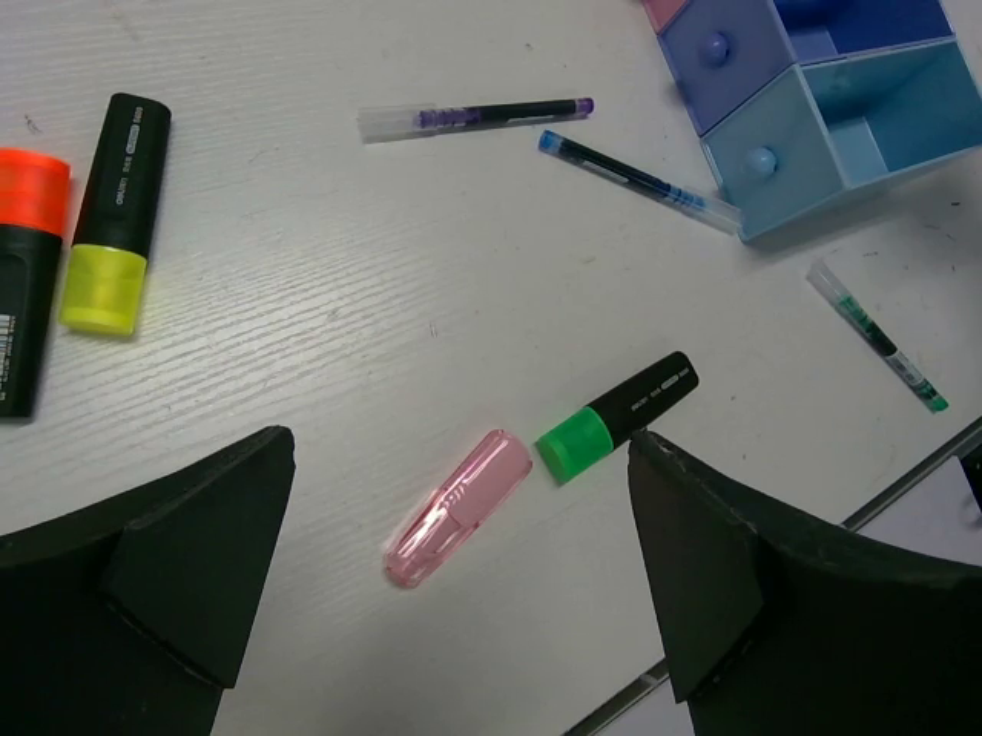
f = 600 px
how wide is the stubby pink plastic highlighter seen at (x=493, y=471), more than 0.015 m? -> Yep
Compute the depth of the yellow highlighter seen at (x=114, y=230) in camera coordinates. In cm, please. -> 24.2 cm
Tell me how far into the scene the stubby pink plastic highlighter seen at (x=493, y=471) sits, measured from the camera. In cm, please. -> 28.6 cm
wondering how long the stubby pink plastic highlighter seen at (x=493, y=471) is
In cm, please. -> 8.6 cm
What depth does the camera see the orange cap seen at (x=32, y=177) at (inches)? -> 9.3 in
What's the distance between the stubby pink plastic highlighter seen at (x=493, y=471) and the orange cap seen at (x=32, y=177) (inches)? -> 8.9 in
